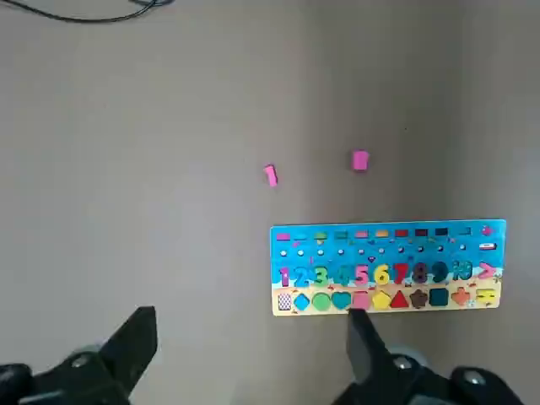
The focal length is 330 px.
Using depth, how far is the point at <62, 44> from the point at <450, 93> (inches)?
It comes to 27.5 inches.

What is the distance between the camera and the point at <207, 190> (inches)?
Approximately 24.1 inches.

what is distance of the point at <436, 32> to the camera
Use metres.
Roughly 0.573 metres.

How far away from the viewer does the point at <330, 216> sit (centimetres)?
Close to 62.0 centimetres.

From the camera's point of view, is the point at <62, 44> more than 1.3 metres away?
no

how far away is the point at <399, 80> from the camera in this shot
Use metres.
It's roughly 0.584 metres from the lens.

